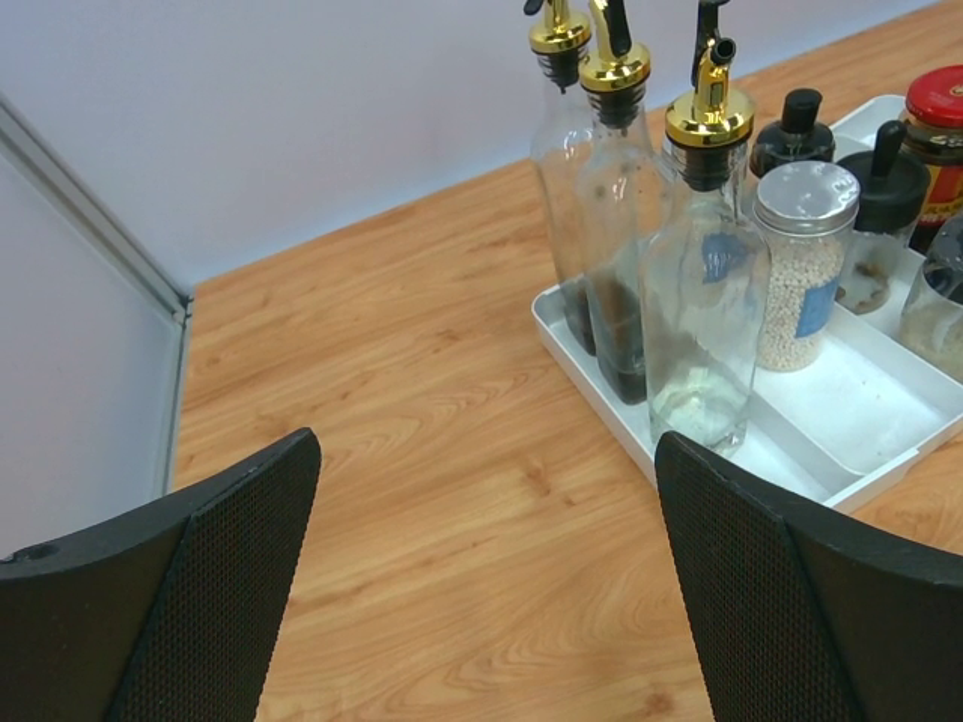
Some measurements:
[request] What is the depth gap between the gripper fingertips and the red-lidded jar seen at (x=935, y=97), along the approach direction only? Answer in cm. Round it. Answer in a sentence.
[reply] In the gripper's forward direction, the gap from the tips to the red-lidded jar seen at (x=935, y=97) measures 32 centimetres.
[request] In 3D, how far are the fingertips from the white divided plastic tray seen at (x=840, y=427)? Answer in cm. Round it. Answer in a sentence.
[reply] The white divided plastic tray seen at (x=840, y=427) lies roughly 36 centimetres from the fingertips.
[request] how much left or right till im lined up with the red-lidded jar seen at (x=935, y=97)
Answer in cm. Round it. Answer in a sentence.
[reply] The sideways correction needed to align the end effector with the red-lidded jar seen at (x=935, y=97) is 30 centimetres right.
